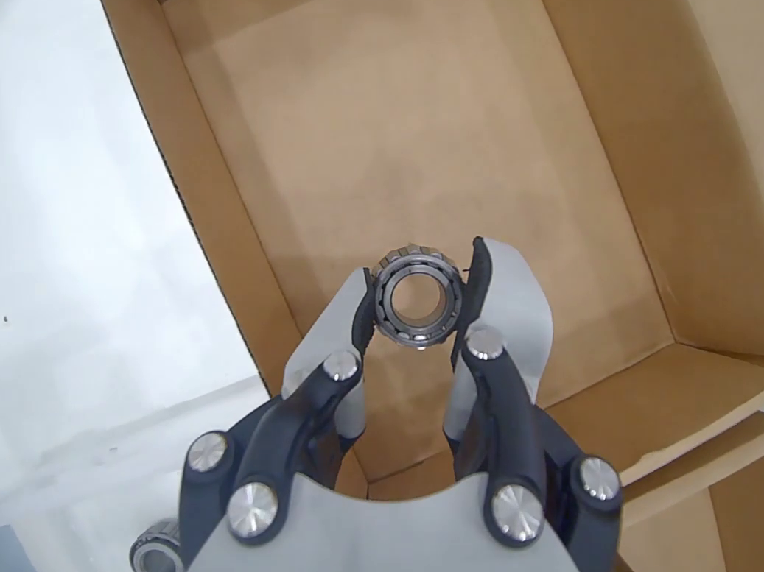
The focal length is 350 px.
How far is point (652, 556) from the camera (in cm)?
20.8
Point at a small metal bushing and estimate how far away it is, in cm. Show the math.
Position in the image: (410, 260)
Opposite edges: (413, 245), (422, 347)
Apparent span = sqrt((422 - 413)**2 + (347 - 245)**2) = 102 px
Actual span ~ 3.6 cm
Distance from the camera = focal length * actual span / apparent span = 350 * 3.6 / 102 = 12.4 cm
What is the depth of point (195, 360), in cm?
20.0
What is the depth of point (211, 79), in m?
0.190
